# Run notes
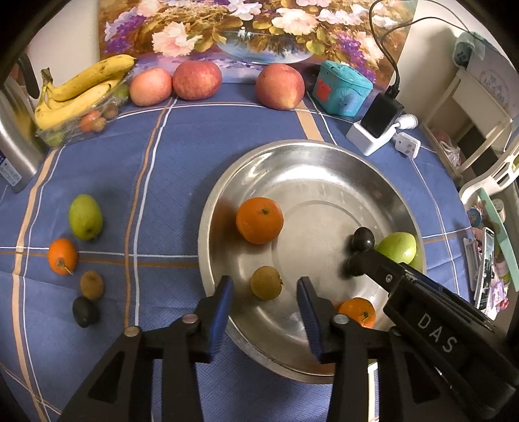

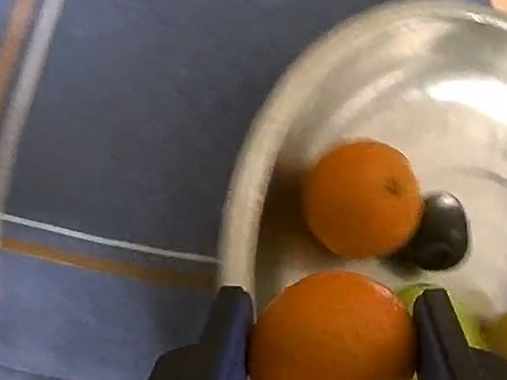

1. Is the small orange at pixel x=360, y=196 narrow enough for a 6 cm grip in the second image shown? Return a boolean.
True
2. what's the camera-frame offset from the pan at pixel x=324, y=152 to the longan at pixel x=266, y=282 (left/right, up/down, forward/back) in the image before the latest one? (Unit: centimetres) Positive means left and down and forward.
[6.7, 12.5, -5.9]
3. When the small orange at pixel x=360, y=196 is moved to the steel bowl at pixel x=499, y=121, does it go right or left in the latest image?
right
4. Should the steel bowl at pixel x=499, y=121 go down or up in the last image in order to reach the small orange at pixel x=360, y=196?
down
